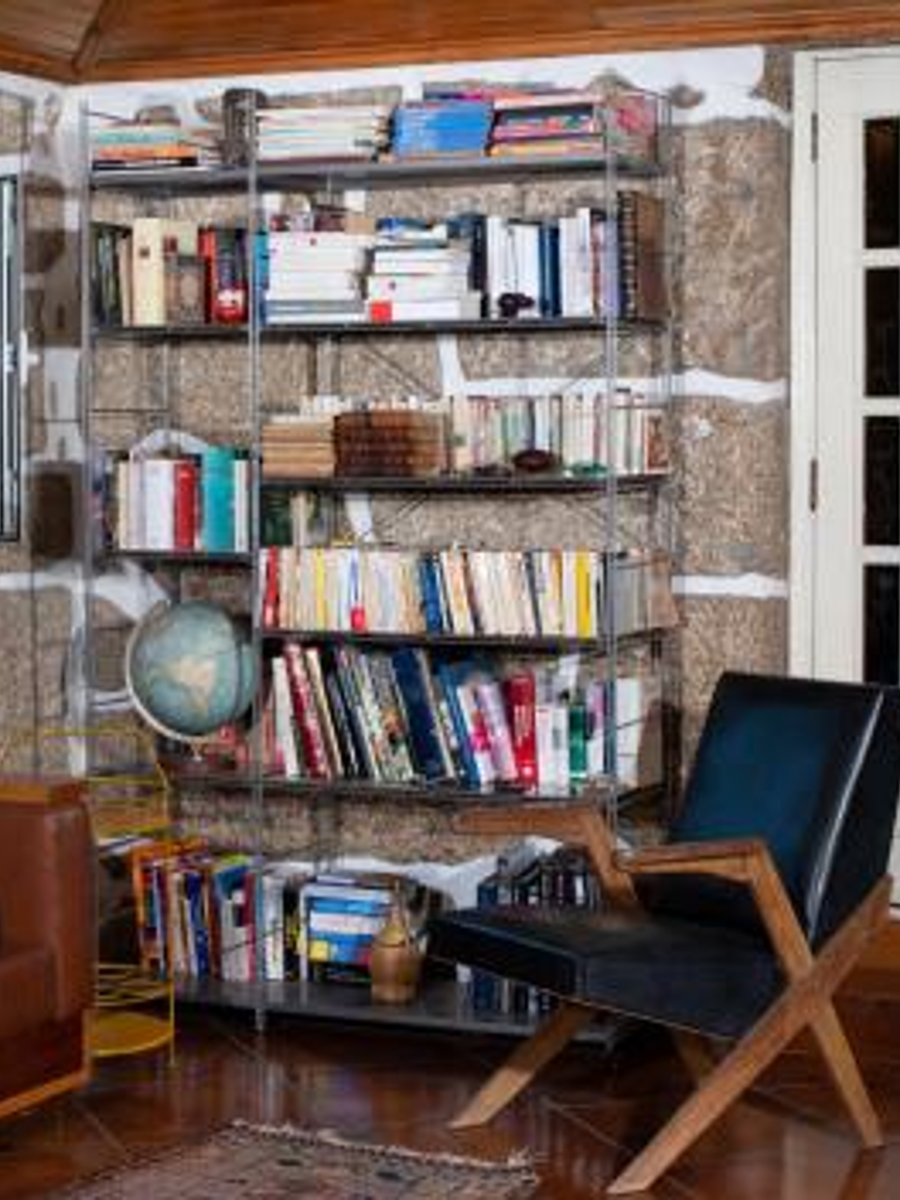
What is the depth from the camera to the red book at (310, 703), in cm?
632.0
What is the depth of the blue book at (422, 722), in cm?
624.6
